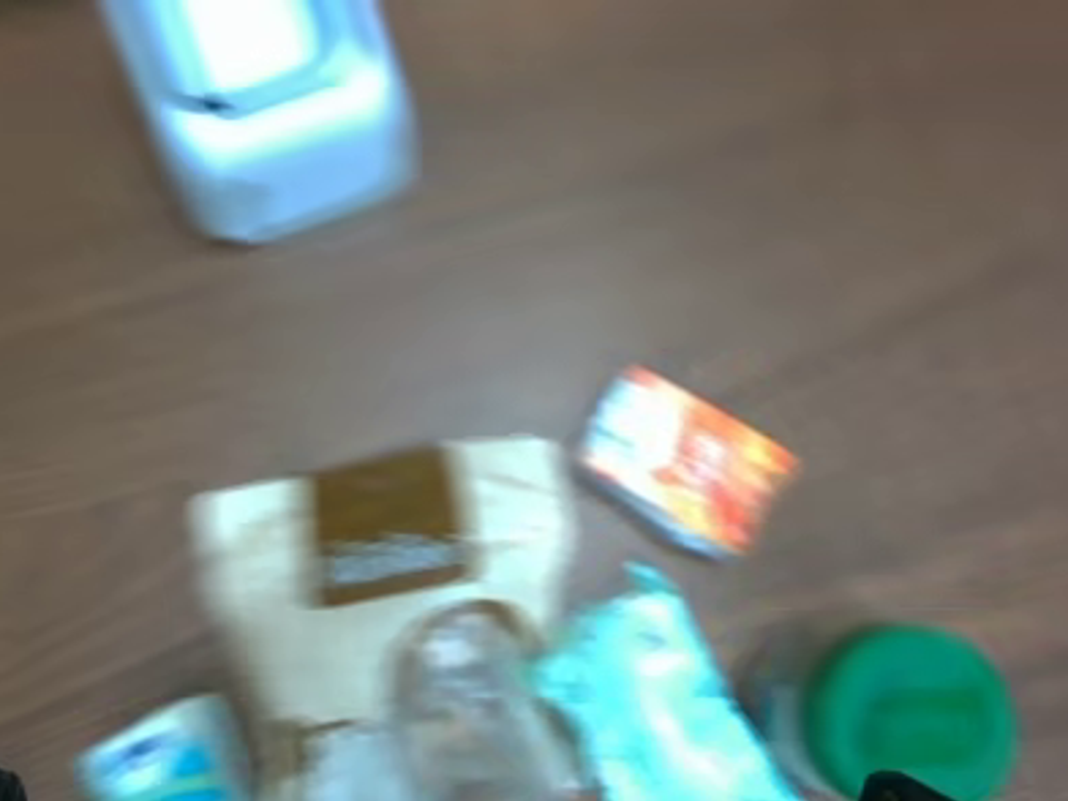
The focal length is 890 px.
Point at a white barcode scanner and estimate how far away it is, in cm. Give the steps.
Location: (268, 80)
Endpoints: (153, 132), (393, 49)
Apparent span = √((393 − 153)² + (132 − 49)²) = 254 px
Real span ≈ 10.2 cm
Depth = focal length × real span / apparent span = 890 × 10.2 / 254 = 35.7 cm
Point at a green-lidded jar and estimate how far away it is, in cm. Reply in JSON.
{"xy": [886, 698], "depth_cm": 29.8}
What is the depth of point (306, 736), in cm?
35.4
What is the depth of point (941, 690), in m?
0.299
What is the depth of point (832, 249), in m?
0.411
